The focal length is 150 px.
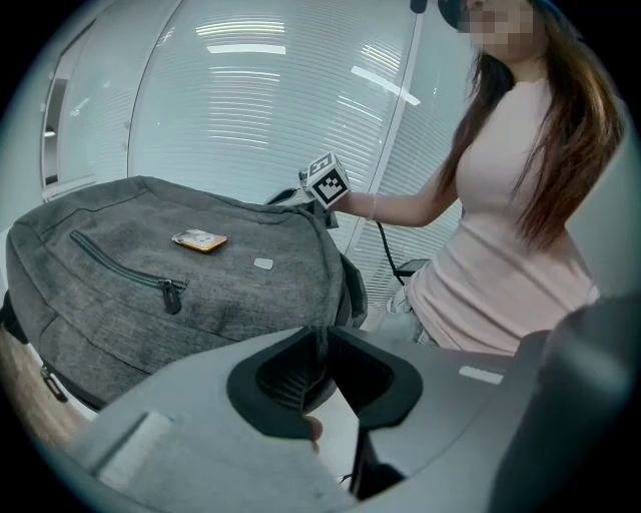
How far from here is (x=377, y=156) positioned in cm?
51.2

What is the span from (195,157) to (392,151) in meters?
0.768

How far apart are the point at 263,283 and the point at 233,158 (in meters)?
0.547

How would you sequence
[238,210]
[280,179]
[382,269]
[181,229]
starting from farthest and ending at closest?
[382,269] > [280,179] > [238,210] > [181,229]

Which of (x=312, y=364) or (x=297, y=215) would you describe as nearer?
(x=312, y=364)

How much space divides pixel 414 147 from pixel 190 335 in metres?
0.840

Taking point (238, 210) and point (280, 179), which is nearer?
point (238, 210)

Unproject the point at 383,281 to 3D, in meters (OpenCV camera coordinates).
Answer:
(0.366, 0.155, 0.838)

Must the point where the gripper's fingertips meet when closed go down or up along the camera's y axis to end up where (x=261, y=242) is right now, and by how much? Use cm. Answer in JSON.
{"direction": "up", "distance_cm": 7.0}

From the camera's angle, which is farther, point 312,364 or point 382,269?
point 382,269

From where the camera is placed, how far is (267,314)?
115 millimetres

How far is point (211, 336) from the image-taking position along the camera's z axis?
0.086 metres

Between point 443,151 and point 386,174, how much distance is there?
36.5 centimetres

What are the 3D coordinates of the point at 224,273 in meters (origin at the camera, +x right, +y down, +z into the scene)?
(-0.099, 0.019, 0.141)

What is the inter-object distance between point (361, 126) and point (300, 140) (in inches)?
9.18

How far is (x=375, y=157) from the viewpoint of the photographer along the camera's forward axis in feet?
1.695

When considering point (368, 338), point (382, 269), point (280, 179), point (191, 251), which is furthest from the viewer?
point (382, 269)

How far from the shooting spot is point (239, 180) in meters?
0.493

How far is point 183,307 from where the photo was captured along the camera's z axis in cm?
9.1

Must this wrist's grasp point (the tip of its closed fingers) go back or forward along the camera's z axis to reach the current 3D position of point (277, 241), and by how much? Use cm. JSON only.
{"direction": "forward", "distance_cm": 10.7}

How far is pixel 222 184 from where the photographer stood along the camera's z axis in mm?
486

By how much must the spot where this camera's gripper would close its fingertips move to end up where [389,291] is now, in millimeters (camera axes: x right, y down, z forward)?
(421, 175, 774)

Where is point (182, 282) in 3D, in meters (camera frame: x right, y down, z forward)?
(-0.123, 0.025, 0.107)

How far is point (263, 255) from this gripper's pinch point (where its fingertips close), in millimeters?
121

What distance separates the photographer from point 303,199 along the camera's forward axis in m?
0.294

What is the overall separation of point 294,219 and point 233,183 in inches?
16.35

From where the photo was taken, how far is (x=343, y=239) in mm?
670
